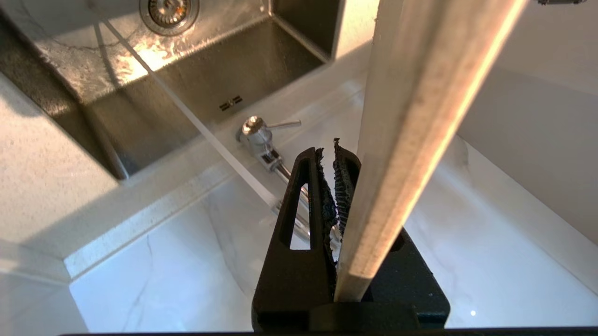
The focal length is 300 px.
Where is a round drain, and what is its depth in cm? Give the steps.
Pixel: (169, 15)
Opposite edges: (142, 17), (196, 17)
Size in pixels = 196 - 142 = 54 px
Actual size ≈ 10.6 cm
Depth = focal length · actual size / size in pixels = 300 · 10.6 / 54 = 58.9 cm
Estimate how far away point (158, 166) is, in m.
0.553
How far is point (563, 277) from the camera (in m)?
0.572
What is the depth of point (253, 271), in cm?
55.7
